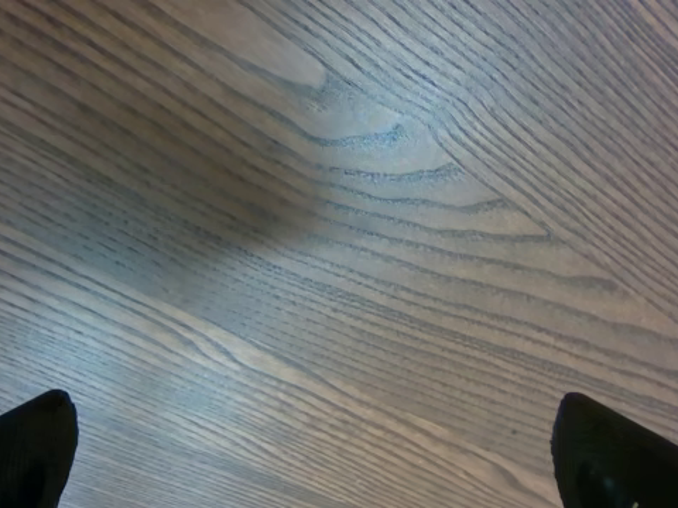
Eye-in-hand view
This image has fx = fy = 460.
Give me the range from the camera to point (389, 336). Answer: That's 23.7 cm.
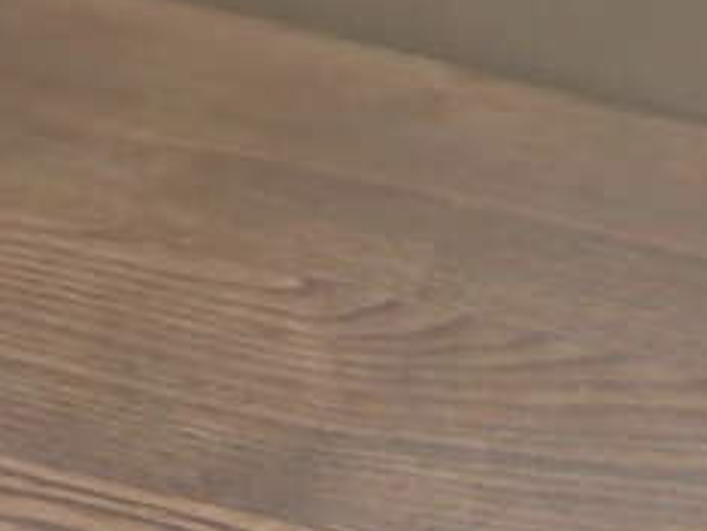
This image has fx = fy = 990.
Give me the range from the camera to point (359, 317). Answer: That's 39.2 cm.
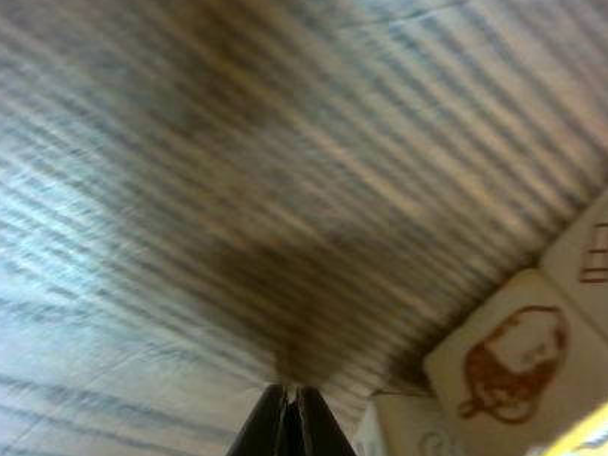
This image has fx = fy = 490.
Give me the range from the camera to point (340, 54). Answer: That's 7.0 cm.
